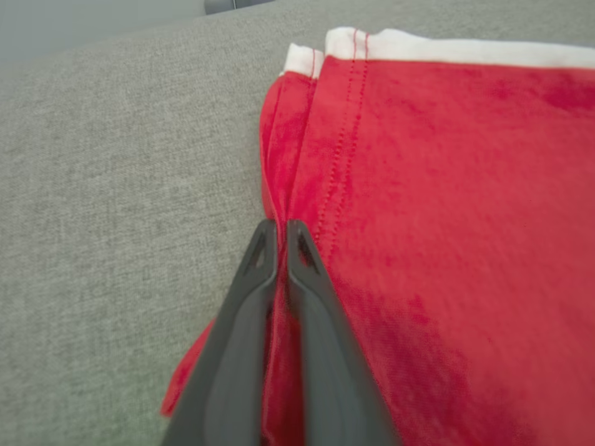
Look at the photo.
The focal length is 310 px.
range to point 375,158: 114 millimeters
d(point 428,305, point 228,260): 61 millimeters
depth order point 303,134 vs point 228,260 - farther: point 303,134
